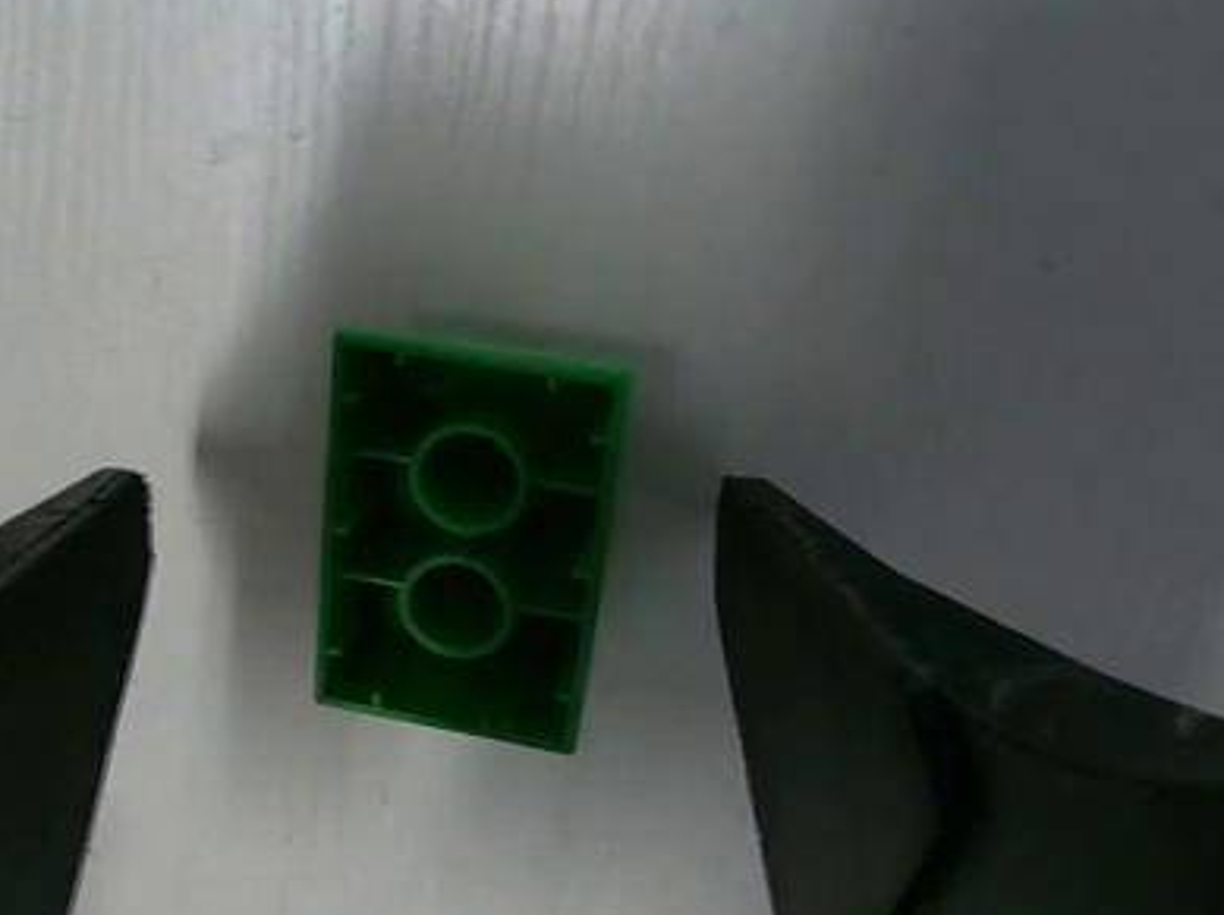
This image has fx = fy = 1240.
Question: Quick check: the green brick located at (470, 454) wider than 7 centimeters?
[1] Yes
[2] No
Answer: [2] No

